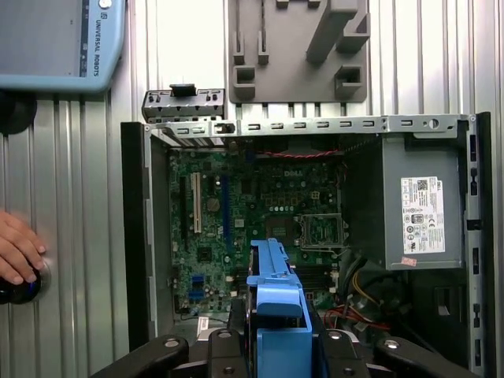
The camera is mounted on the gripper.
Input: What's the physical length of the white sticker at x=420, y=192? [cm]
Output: Around 8 cm long.
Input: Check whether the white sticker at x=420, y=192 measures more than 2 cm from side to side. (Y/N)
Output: Y
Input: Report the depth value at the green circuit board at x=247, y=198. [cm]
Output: I'd say 45 cm.
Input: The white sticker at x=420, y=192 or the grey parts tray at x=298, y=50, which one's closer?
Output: That would be the white sticker.
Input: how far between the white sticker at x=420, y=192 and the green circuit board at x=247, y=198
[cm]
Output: Somewhere around 23 cm.
